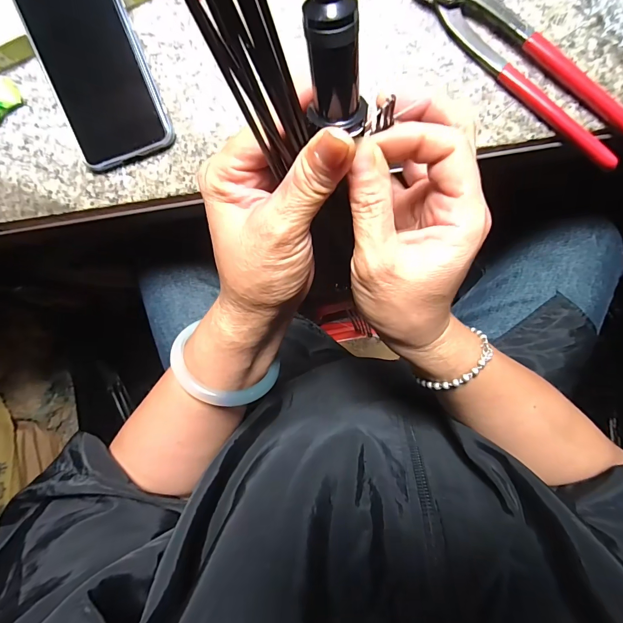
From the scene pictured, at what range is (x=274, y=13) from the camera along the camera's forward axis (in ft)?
0.895

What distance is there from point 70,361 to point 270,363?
1148 millimetres

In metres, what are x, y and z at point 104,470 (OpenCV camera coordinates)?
(-0.131, 0.102, 0.239)

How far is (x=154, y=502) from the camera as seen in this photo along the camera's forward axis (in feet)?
0.773

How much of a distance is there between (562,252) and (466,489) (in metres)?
0.311

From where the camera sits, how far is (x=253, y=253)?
16.5cm

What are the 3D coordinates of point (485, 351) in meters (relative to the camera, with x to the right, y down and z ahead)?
(0.107, 0.024, 0.212)

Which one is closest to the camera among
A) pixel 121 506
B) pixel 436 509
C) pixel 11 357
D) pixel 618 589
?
pixel 618 589

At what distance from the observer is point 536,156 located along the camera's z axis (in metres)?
0.434

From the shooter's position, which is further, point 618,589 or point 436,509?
point 436,509

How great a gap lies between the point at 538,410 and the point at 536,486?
0.052m

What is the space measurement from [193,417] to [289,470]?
0.226ft

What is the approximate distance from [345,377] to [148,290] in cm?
27.2

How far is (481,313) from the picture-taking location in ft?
1.410

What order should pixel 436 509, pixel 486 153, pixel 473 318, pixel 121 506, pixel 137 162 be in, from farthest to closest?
pixel 473 318, pixel 137 162, pixel 486 153, pixel 121 506, pixel 436 509

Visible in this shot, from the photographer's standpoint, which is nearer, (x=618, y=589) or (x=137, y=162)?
(x=618, y=589)

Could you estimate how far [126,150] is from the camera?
0.280 metres

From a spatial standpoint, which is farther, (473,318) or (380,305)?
(473,318)

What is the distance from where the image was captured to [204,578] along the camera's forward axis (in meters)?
0.167

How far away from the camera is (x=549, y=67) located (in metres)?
0.249

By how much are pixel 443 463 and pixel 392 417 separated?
0.229 feet

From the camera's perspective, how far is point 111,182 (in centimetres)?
29.6

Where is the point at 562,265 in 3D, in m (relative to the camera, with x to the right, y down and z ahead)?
(0.285, -0.052, 0.385)
